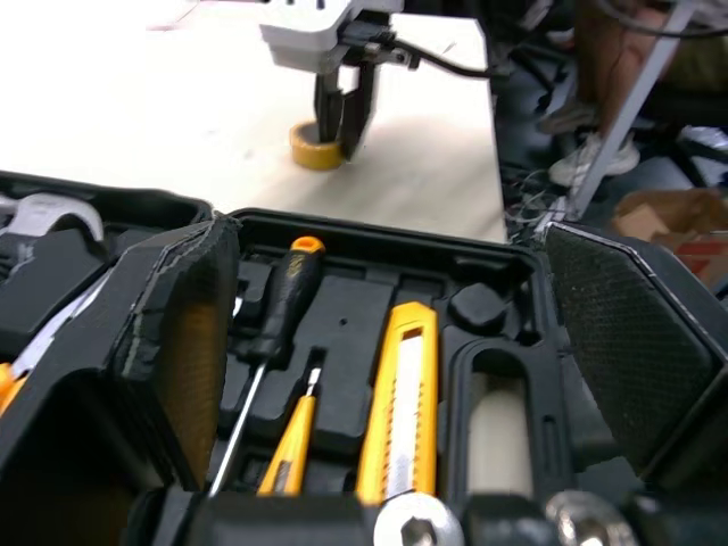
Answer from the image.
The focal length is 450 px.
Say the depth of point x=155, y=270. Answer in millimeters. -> Point x=155, y=270 sits about 65 mm away.
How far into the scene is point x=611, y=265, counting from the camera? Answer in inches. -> Maybe 3.0 in.
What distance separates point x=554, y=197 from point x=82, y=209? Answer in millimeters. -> I get 1227 mm.
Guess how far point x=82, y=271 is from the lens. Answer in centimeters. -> 22.9 cm or so.
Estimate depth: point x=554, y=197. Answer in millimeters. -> Close to 1254 mm.
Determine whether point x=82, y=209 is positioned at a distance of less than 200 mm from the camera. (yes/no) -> no
